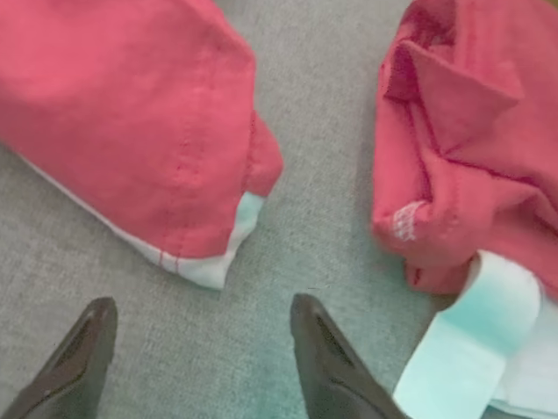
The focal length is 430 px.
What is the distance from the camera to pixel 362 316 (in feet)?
0.46

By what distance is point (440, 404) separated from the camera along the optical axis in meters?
0.13

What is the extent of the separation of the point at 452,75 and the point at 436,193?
0.109ft

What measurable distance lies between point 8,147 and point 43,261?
0.124 feet

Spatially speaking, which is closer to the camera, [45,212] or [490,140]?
[45,212]

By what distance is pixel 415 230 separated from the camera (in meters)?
0.13

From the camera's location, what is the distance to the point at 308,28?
211 mm

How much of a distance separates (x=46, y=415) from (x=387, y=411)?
5.8cm

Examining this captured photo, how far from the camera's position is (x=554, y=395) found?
15.4 cm

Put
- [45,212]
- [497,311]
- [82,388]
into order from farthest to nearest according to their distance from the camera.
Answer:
[497,311] → [45,212] → [82,388]

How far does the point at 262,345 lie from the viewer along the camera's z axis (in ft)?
0.40

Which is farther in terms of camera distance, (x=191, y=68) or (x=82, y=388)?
(x=191, y=68)

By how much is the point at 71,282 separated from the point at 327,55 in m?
0.15

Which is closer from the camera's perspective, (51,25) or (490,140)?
(51,25)

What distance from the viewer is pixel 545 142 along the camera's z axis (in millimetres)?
158

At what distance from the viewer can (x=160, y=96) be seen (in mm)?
117

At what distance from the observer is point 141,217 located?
4.52 inches

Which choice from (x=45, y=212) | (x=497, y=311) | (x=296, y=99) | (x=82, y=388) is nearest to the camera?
(x=82, y=388)

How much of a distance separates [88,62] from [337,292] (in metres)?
0.10

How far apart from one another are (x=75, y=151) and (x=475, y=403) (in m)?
0.14

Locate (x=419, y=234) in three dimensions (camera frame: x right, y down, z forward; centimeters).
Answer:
(3.9, 0.7, 13.1)

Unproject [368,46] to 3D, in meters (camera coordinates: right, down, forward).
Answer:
(0.039, -0.074, 0.223)

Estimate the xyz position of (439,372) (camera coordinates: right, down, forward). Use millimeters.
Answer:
(49, 50, 136)
